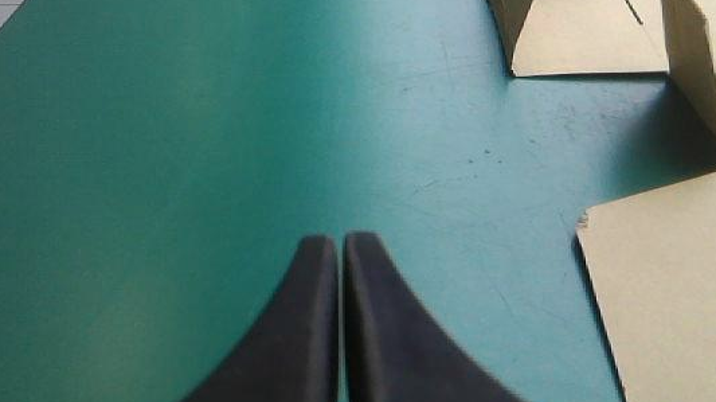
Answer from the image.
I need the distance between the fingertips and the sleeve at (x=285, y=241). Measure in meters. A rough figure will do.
I can't spot any sleeve.
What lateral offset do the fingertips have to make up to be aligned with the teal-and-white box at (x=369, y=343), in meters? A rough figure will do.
I'd need a view that shows the teal-and-white box, and this one doesn't.
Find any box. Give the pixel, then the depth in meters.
(x=681, y=304), 0.31 metres
